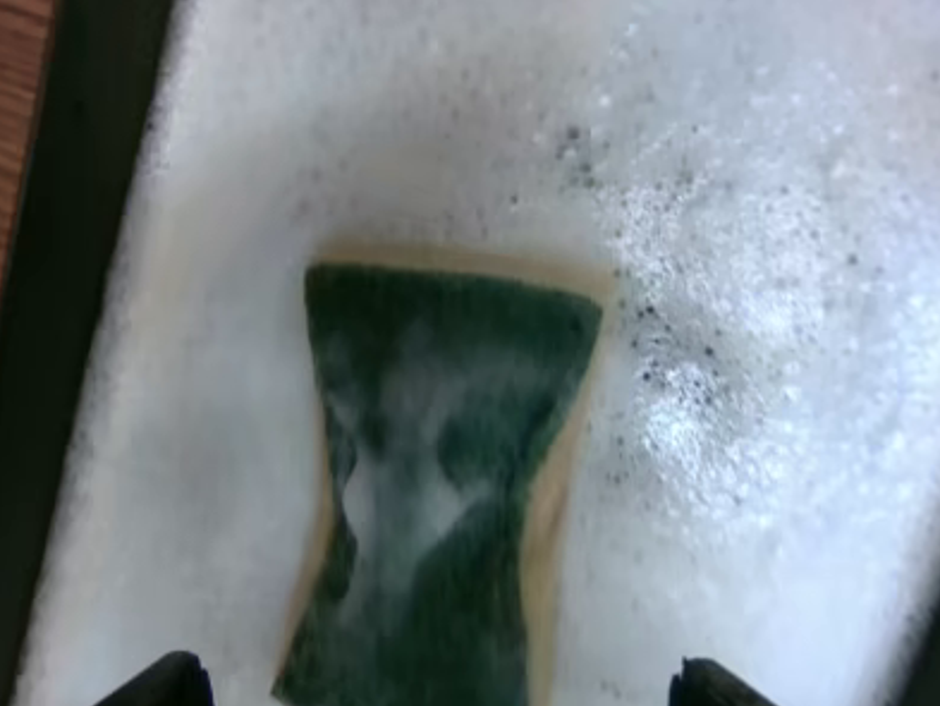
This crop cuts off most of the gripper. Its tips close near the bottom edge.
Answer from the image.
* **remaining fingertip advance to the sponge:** 1.8 inches
